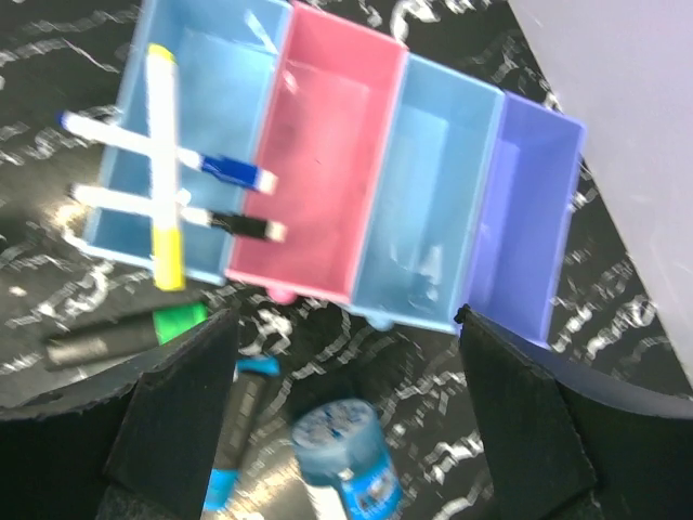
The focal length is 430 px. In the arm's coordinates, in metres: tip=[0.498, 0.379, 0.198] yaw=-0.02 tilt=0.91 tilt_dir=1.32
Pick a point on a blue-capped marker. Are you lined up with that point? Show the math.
Blue-capped marker: pixel (230, 170)
Where the gripper would land if it went straight down: (289, 295)
Offset right in the image ≈ -0.038 m
Offset up in the image ≈ 0.071 m
Image right, in the arm's axes = (cos(yaw), sin(yaw)) = (cos(-0.02), sin(-0.02)) = (1.000, -0.020)
Image up, in the arm's axes = (-sin(yaw), cos(yaw)) = (0.020, 1.000)
Move = offset right × image right + offset up × image up = -0.038 × (1.000, -0.020) + 0.071 × (0.020, 1.000) = (-0.037, 0.072) m
Target = tip + move = (0.498, 0.379) + (-0.037, 0.072) = (0.461, 0.451) m
Distance to move = √((-0.037)² + 0.072²) = 0.081 m
Lined up (within 0.02 m)? 0.081 ≥ 0.02, so no
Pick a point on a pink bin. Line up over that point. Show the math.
Pink bin: pixel (323, 140)
Where the gripper would land if it went straight down: (289, 295)
Offset right in the image ≈ 0.031 m
Offset up in the image ≈ 0.116 m
Image right, in the arm's axes = (cos(yaw), sin(yaw)) = (cos(-0.02), sin(-0.02)) = (1.000, -0.020)
Image up, in the arm's axes = (-sin(yaw), cos(yaw)) = (0.020, 1.000)
Move = offset right × image right + offset up × image up = 0.031 × (1.000, -0.020) + 0.116 × (0.020, 1.000) = (0.033, 0.115) m
Target = tip + move = (0.498, 0.379) + (0.033, 0.115) = (0.531, 0.494) m
Distance to move = √(0.033² + 0.115²) = 0.120 m
Already lined up (within 0.02 m)? 0.120 ≥ 0.02, so no
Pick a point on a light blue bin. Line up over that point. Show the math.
Light blue bin: pixel (422, 228)
Where the gripper would land if it went straight down: (289, 295)
Offset right in the image ≈ 0.114 m
Offset up in the image ≈ 0.050 m
Image right, in the arm's axes = (cos(yaw), sin(yaw)) = (cos(-0.02), sin(-0.02)) = (1.000, -0.020)
Image up, in the arm's axes = (-sin(yaw), cos(yaw)) = (0.020, 1.000)
Move = offset right × image right + offset up × image up = 0.114 × (1.000, -0.020) + 0.050 × (0.020, 1.000) = (0.115, 0.048) m
Target = tip + move = (0.498, 0.379) + (0.115, 0.048) = (0.613, 0.427) m
Distance to move = √(0.115² + 0.048²) = 0.125 m
Already lined up (within 0.02 m)? 0.125 ≥ 0.02, so no
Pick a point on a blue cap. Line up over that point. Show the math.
Blue cap: pixel (222, 479)
Where the gripper would land if it went straight down: (289, 295)
Offset right in the image ≈ -0.045 m
Offset up in the image ≈ -0.132 m
Image right, in the arm's axes = (cos(yaw), sin(yaw)) = (cos(-0.02), sin(-0.02)) = (1.000, -0.020)
Image up, in the arm's axes = (-sin(yaw), cos(yaw)) = (0.020, 1.000)
Move = offset right × image right + offset up × image up = -0.045 × (1.000, -0.020) + (-0.132) × (0.020, 1.000) = (-0.048, -0.131) m
Target = tip + move = (0.498, 0.379) + (-0.048, -0.131) = (0.450, 0.248) m
Distance to move = √((-0.048)² + (-0.131)²) = 0.140 m
Already lined up (within 0.02 m)? 0.140 ≥ 0.02, so no
